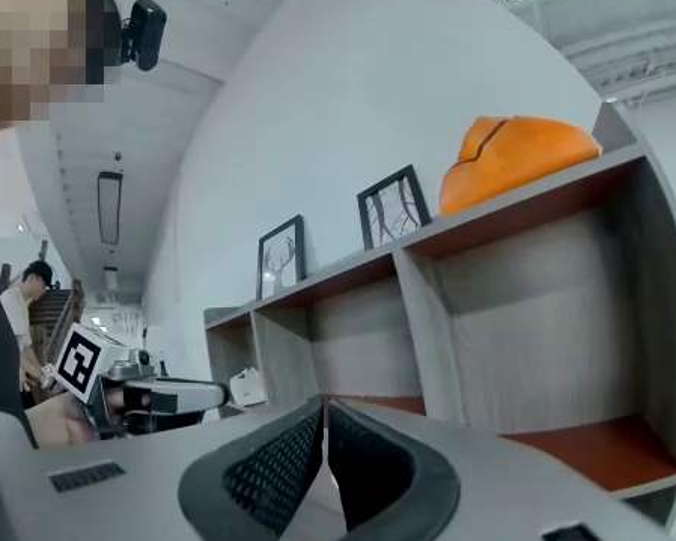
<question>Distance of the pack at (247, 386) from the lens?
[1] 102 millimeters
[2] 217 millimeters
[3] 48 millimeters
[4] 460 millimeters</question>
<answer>[4]</answer>
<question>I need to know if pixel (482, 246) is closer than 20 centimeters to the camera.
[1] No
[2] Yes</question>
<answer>[1]</answer>
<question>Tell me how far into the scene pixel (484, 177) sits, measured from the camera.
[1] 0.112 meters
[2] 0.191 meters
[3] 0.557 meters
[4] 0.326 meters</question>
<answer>[2]</answer>
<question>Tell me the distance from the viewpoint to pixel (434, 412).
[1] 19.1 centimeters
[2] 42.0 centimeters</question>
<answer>[1]</answer>
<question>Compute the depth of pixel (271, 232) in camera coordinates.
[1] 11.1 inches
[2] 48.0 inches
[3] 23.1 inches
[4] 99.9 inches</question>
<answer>[3]</answer>
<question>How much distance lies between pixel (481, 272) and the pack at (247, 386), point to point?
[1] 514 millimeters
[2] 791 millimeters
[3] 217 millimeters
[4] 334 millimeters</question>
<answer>[1]</answer>
